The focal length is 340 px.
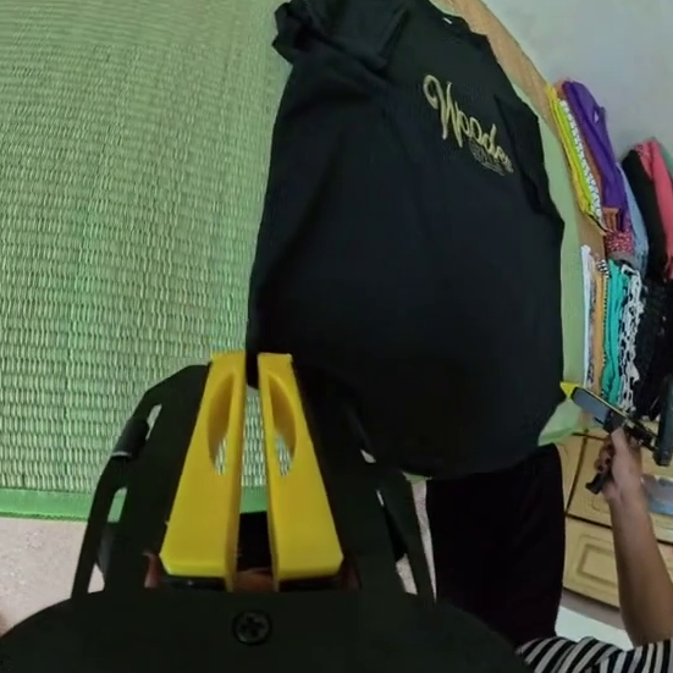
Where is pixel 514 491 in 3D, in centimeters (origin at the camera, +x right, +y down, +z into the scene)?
(30.3, 23.8, 50.1)

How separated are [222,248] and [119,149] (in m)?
0.089

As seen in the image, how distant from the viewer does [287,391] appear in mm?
101

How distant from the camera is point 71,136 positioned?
0.141 m

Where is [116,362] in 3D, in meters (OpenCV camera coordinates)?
(-0.114, 0.012, 0.155)

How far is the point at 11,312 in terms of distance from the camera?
12.1 centimetres

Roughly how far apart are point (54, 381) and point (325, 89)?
11.30 inches

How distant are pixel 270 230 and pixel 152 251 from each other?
3.11 inches

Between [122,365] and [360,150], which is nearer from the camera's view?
[122,365]

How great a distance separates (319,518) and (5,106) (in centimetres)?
25.9

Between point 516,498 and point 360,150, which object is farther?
point 516,498

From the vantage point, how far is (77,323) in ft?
0.470

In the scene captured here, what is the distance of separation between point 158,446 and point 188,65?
0.256m

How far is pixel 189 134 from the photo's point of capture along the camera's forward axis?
0.189 meters

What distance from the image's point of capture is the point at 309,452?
8.3cm

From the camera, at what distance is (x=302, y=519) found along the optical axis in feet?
0.219

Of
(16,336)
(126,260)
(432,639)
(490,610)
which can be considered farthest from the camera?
(490,610)

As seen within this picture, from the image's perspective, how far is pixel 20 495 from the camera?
0.363 feet

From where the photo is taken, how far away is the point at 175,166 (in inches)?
7.18

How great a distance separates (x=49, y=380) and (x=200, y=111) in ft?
0.639

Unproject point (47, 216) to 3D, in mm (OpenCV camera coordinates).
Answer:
(-148, -70, 134)

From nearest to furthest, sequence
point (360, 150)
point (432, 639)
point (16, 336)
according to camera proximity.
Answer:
point (432, 639) → point (16, 336) → point (360, 150)

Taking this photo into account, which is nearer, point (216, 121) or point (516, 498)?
point (216, 121)
